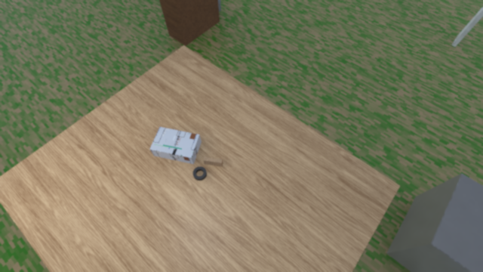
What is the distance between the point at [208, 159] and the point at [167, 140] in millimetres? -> about 200 mm
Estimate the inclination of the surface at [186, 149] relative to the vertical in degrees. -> about 90°
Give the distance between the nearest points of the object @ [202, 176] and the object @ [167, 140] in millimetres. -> about 28 mm
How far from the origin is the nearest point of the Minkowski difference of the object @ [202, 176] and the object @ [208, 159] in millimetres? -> about 21 mm
